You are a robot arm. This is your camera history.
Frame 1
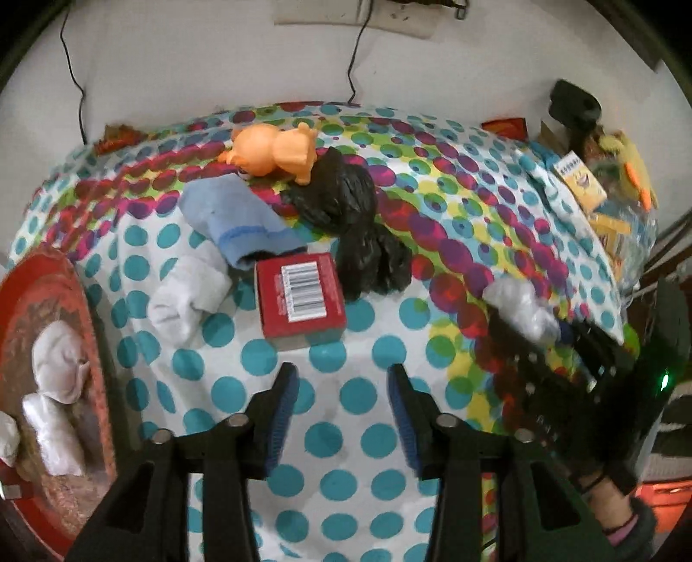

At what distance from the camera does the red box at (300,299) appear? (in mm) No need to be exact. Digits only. 136
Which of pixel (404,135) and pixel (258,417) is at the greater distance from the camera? pixel (404,135)
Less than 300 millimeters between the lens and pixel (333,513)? yes
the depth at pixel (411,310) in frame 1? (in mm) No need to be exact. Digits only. 188
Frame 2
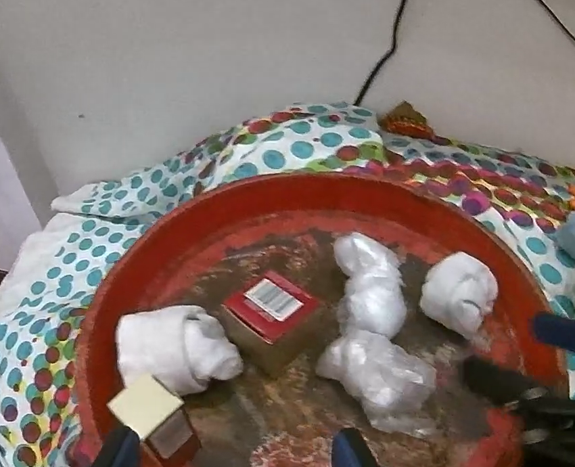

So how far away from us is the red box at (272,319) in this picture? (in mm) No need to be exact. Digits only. 239
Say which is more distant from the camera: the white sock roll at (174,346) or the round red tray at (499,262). round red tray
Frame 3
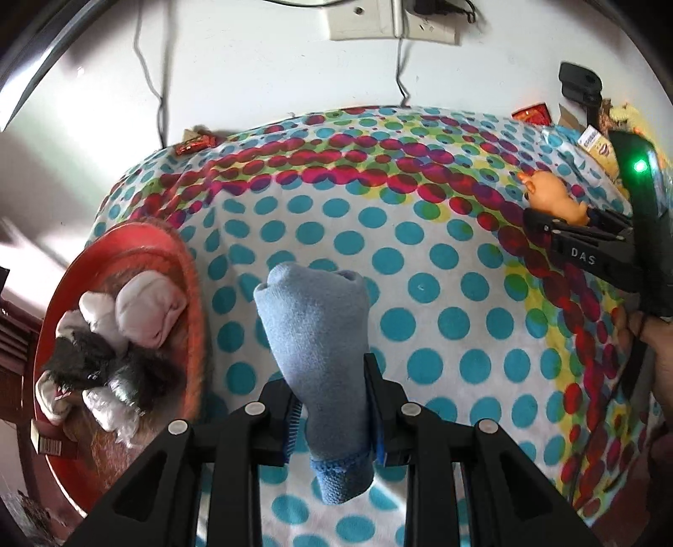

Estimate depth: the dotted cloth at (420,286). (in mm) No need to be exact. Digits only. 180
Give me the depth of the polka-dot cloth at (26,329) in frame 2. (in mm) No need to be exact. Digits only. 411
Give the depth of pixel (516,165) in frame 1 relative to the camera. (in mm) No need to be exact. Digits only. 274
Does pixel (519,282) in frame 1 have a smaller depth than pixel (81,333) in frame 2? yes
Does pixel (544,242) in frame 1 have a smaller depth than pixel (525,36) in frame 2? yes
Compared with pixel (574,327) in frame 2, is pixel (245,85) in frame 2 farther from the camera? yes
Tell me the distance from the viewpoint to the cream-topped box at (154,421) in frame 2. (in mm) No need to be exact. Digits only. 172
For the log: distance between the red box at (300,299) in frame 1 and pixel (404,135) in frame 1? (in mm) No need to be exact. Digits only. 244
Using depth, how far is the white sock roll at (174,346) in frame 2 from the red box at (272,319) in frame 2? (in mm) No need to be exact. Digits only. 59
